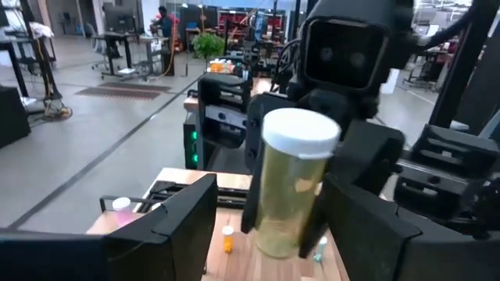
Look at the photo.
### The gripper needs to line up with the bottle near (293,187); what side-to-side move does that take?
right: 0.2 inches

